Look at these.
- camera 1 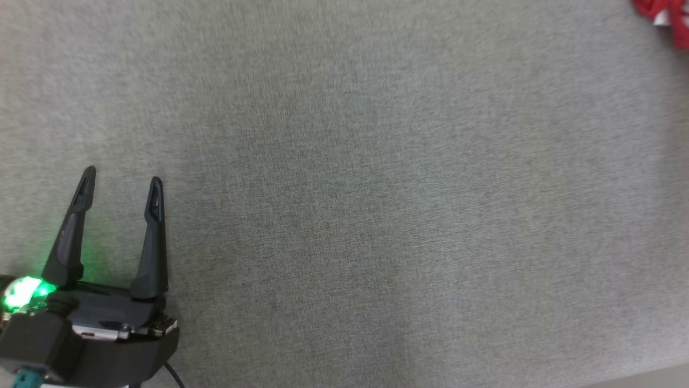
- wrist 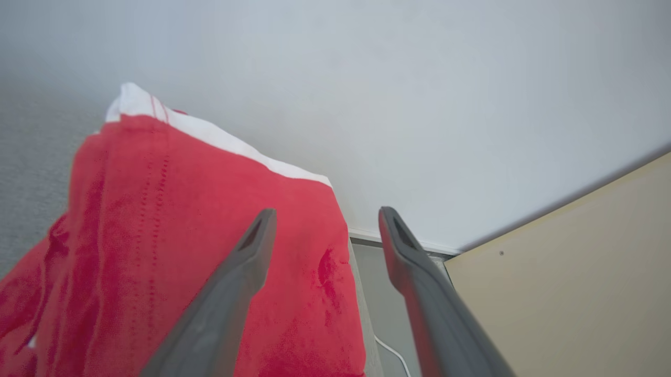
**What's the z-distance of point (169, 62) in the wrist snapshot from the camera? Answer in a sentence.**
I'd estimate 29.2 centimetres.

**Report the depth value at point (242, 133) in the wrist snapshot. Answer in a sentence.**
It's roughly 38.1 centimetres from the lens.

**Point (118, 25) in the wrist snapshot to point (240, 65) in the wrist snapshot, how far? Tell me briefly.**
Best guess: 12.5 centimetres.

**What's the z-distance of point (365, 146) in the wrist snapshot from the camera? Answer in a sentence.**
The camera is 43.4 centimetres from point (365, 146) in the wrist snapshot.

